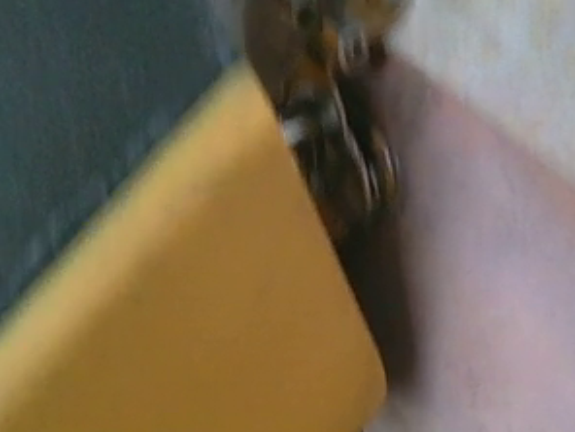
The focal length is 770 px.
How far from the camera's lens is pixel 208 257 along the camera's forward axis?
0.061 meters

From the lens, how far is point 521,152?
6.3cm

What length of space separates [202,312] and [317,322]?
0.037ft

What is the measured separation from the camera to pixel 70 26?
2.33 inches

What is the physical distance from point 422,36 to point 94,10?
0.029 m

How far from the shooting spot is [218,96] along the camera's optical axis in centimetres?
6.0

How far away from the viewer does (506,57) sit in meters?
0.061

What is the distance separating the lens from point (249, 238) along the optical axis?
0.204ft

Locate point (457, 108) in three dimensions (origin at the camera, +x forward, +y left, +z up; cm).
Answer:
(6.9, -1.5, 1.0)

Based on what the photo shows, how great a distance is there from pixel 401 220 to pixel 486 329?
0.62 inches

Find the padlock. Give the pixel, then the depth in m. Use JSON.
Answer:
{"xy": [340, 84], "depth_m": 0.086}

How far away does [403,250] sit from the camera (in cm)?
8.1

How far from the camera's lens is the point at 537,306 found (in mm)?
64

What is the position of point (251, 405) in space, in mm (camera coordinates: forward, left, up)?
(70, 3, -18)
